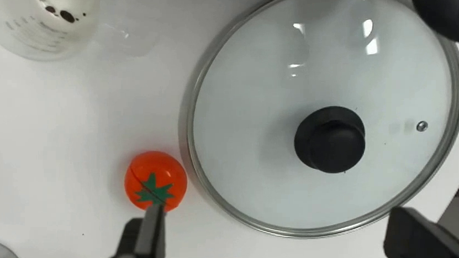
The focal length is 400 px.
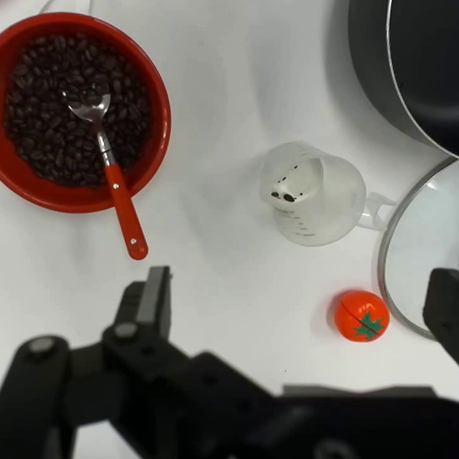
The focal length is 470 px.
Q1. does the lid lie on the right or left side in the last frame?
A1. right

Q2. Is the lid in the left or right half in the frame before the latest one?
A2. right

